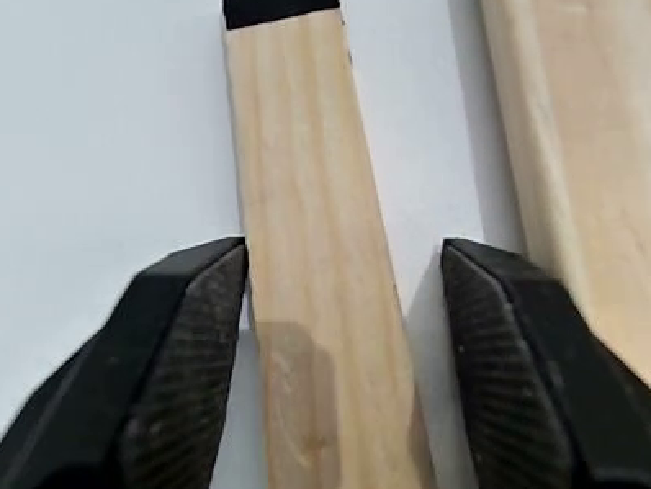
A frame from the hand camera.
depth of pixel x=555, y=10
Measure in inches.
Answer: That's 3.8 in.
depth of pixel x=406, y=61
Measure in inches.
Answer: That's 4.8 in.
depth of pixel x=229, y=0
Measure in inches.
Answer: That's 4.7 in.
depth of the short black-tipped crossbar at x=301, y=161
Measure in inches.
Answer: That's 4.1 in.
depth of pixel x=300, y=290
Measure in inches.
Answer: That's 3.8 in.
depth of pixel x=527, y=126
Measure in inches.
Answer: That's 3.7 in.
